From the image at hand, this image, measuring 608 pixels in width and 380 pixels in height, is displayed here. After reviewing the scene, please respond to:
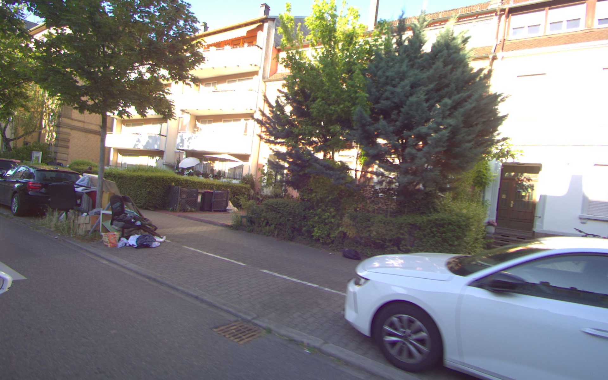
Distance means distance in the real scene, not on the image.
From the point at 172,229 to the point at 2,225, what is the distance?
3.86m

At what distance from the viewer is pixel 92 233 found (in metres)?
7.08

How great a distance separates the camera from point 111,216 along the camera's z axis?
7399 millimetres

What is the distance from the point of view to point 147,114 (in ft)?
28.2

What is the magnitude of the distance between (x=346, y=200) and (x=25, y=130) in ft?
107

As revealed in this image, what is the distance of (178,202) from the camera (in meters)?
14.2

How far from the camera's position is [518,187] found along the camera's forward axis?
1365 centimetres

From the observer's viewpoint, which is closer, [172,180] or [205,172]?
[172,180]

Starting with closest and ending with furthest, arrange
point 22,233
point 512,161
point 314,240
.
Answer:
1. point 22,233
2. point 314,240
3. point 512,161

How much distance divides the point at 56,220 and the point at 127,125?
25408 mm

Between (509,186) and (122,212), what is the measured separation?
1484 centimetres

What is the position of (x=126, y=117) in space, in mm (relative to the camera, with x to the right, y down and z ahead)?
(-4684, -2026, 8179)

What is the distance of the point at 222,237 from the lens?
937 cm

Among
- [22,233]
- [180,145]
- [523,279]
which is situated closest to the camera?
[523,279]

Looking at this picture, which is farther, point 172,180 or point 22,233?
point 172,180

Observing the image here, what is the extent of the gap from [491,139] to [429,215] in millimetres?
2167

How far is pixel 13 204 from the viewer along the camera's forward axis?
29.0ft

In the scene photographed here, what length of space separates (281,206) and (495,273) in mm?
7504

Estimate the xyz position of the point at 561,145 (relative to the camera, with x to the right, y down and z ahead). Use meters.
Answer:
(9.96, -1.98, 12.14)

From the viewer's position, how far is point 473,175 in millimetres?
10936

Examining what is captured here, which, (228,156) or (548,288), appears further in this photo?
(228,156)

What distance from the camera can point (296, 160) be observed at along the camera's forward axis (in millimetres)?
8686

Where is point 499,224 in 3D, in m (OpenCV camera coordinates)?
(8.64, 1.13, 13.92)
